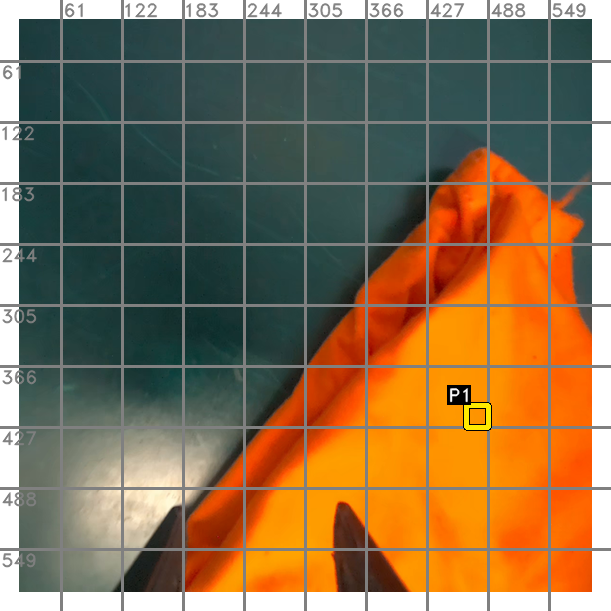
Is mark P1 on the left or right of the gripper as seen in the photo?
I'd say right.

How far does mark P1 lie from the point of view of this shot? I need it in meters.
Maybe 0.152 m.

